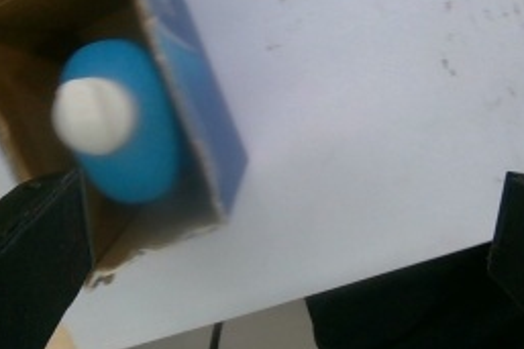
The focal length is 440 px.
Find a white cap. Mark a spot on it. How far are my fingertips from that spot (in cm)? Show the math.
Where the fingertips would meet: pixel (282, 186), depth ≈ 11.4 cm
White cap: pixel (92, 107), depth ≈ 18.8 cm
Ahead = object depth - fingertip depth = 18.8 - 11.4 = 7.4 cm
Right of the fingertips ≈ -7.4 cm
Down from the fingertips ≈ -2.9 cm
Total distance = √(ahead² + right² + down²) = √(7.4² + (-7.4)² + (-2.9)²) = 10.9 cm
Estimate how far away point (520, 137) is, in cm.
37.1
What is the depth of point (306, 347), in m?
1.134
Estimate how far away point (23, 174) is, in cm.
22.9
